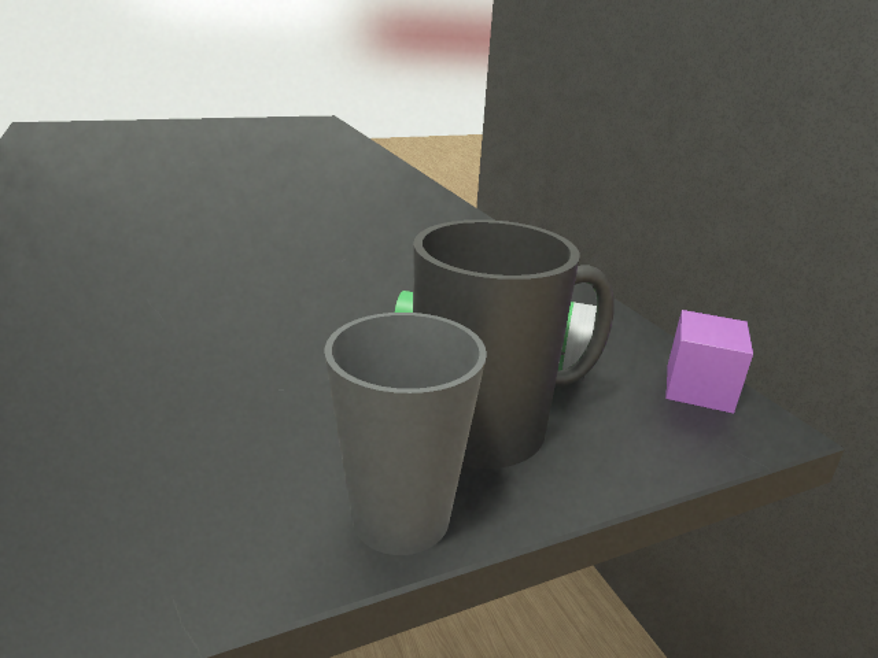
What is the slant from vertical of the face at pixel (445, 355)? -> approx. 6°
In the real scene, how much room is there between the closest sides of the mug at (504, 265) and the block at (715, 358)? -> approx. 55 mm
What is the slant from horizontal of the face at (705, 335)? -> approx. 0°
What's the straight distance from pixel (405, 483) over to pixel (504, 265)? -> approx. 161 mm
